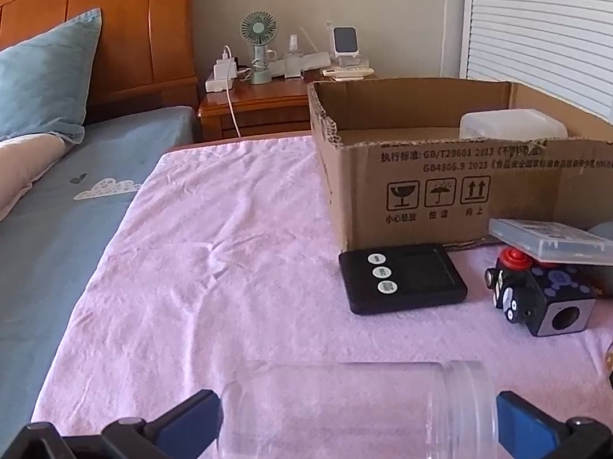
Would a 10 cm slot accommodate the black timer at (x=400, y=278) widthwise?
Yes.

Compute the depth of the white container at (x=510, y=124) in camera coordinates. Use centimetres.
33.0 cm.

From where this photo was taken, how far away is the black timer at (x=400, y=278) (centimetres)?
24.4 cm.

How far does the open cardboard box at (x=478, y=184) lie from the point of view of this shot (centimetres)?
25.4 cm.

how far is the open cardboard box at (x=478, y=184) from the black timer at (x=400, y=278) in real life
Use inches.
3.1 in.

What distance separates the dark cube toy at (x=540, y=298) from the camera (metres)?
0.207 m.

